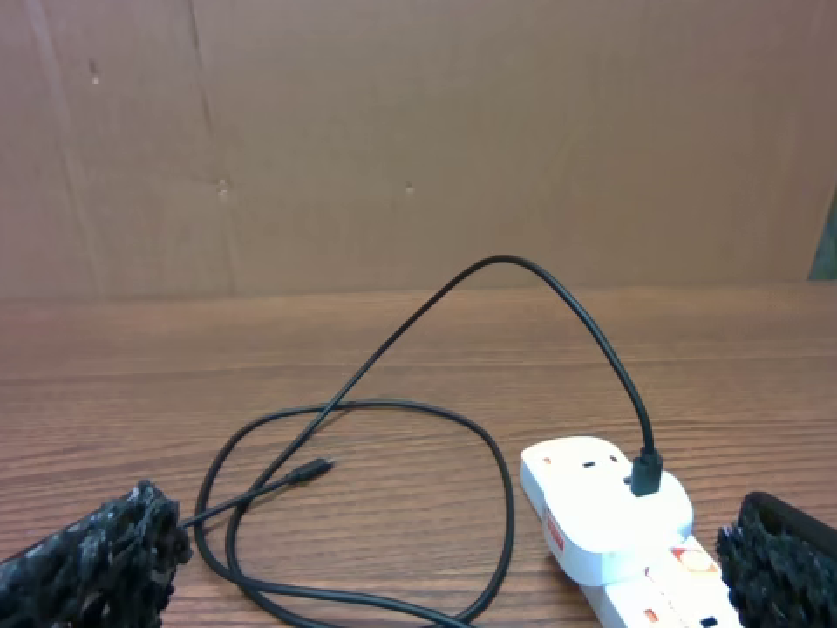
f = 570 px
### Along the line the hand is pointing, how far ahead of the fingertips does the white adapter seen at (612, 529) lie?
12.5 centimeters

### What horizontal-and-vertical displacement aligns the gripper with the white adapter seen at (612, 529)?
right: 6.9 centimeters, then down: 12.9 centimeters

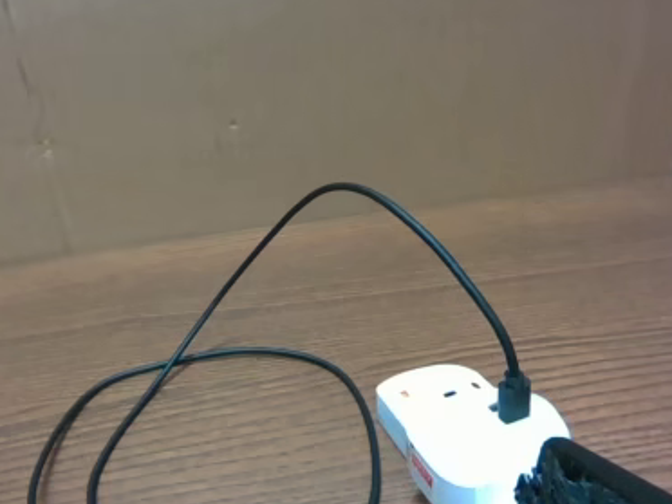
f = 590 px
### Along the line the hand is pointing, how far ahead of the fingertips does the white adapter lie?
12.8 centimeters

